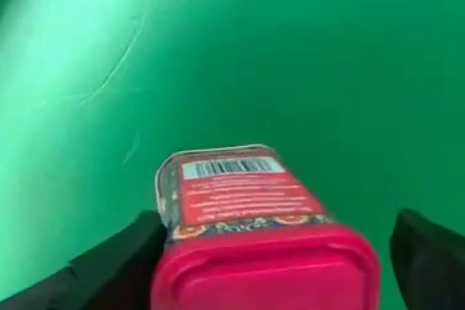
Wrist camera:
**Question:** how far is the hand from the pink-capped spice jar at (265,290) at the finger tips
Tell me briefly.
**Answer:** The pink-capped spice jar at (265,290) is 2.7 cm away.

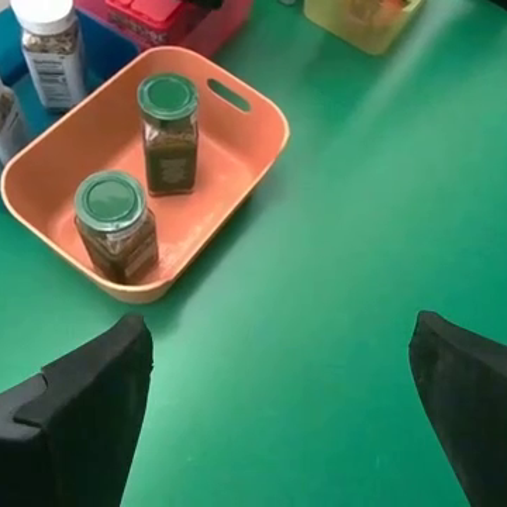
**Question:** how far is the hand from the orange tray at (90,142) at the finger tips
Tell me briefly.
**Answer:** The orange tray at (90,142) is 33.0 cm away.

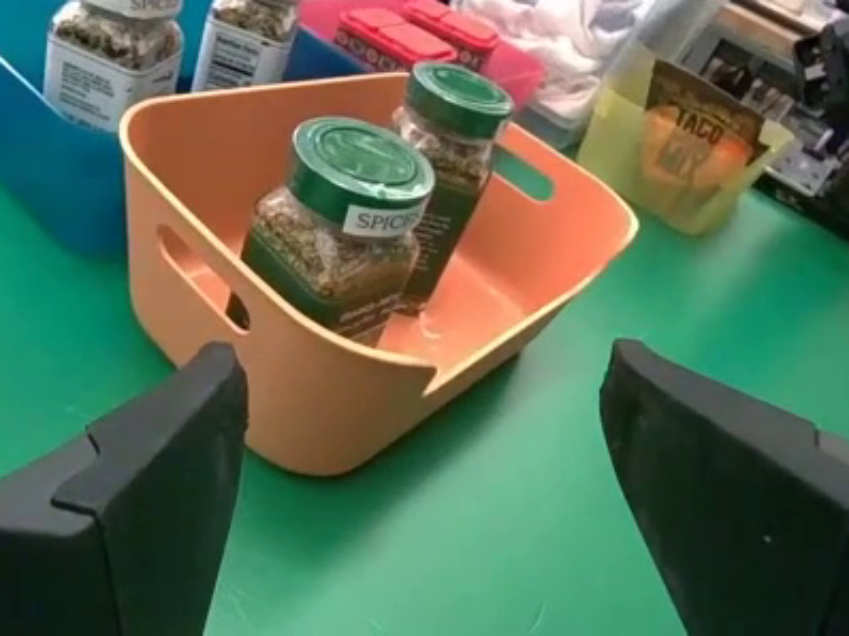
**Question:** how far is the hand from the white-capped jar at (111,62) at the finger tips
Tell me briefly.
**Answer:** The white-capped jar at (111,62) is 21.9 cm away.

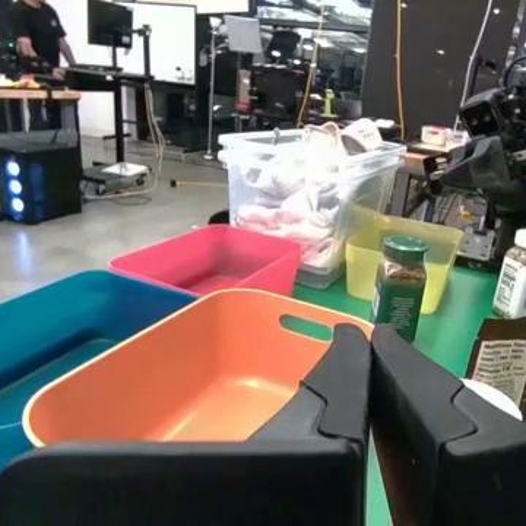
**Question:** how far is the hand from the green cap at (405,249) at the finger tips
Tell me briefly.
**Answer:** The green cap at (405,249) is 36.0 cm away.

